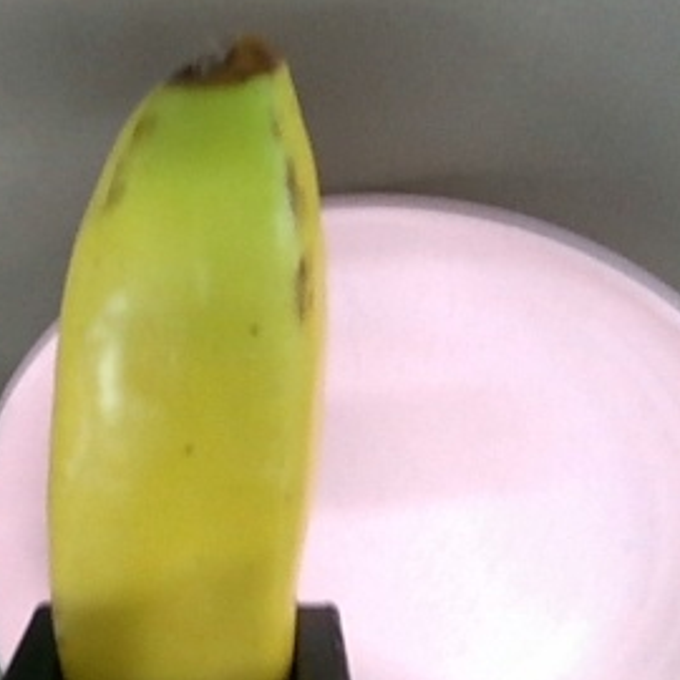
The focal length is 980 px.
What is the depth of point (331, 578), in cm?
25.1
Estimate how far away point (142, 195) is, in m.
0.118
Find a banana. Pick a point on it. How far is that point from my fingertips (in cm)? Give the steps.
Where the fingertips would meet: at (186, 656), depth: about 16.4 cm
Banana: at (190, 311), depth: about 11.4 cm
Ahead = object depth - fingertip depth = 11.4 - 16.4 = -5.0 cm
Right of the fingertips: about 0.4 cm
Down from the fingertips: about -5.9 cm
Distance = sqrt(ahead^2 + right^2 + down^2) = sqrt((-5.0)^2 + 0.4^2 + (-5.9)^2) = 7.7 cm
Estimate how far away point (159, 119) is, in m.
0.123
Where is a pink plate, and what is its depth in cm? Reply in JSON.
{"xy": [560, 542], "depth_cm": 23.9}
